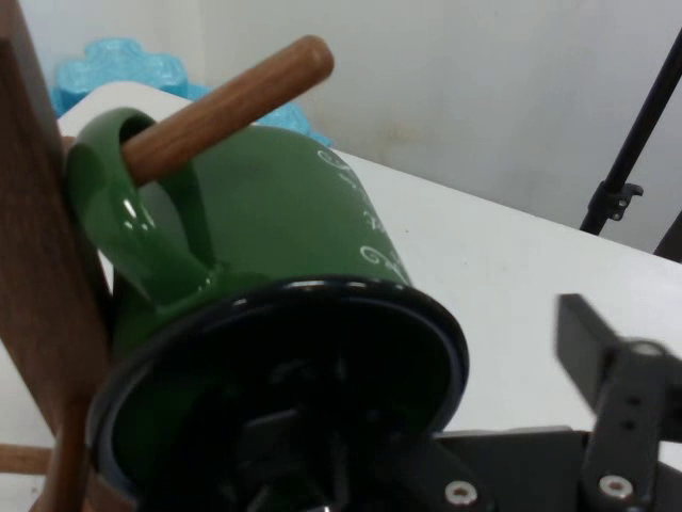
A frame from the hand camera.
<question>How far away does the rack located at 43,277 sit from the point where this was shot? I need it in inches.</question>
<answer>5in</answer>
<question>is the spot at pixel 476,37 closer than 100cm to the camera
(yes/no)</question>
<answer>Yes</answer>
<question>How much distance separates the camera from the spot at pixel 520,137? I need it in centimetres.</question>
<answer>94cm</answer>
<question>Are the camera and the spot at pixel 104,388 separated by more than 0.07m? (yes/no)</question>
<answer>Yes</answer>
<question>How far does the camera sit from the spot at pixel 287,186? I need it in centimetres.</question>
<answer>17cm</answer>
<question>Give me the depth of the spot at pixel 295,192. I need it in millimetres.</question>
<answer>167mm</answer>
